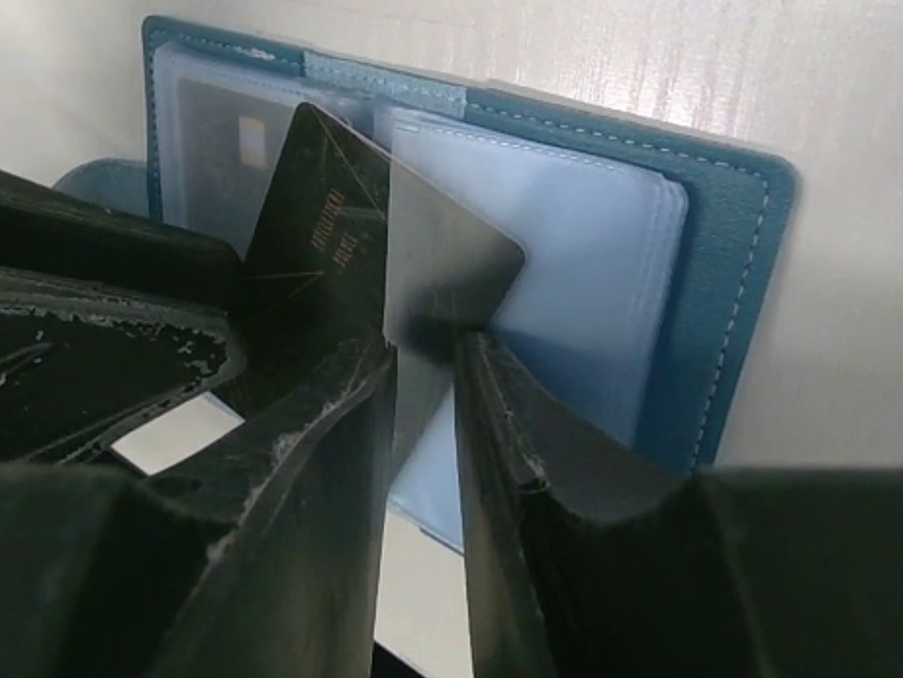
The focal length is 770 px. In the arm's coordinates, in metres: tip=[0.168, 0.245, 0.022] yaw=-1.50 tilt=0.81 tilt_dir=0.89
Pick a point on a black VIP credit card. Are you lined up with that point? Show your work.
Black VIP credit card: at (361, 249)
Going straight down, the gripper lands at: (450, 333)
Gap right in the picture ~ -0.021 m
Gap up in the picture ~ 0.015 m
Picture right, in the arm's axes = (cos(yaw), sin(yaw)) = (cos(-1.50), sin(-1.50)) = (0.071, -0.997)
Picture up, in the arm's axes = (-sin(yaw), cos(yaw)) = (0.997, 0.071)
Move = gap right * picture right + gap up * picture up = -0.021 * (0.071, -0.997) + 0.015 * (0.997, 0.071) = (0.013, 0.022) m
New position = tip + move = (0.168, 0.245) + (0.013, 0.022) = (0.181, 0.267) m
Length of the move = sqrt(0.013**2 + 0.022**2) = 0.026 m
Lined up (within 0.02 m)? 0.026 >= 0.02, so no
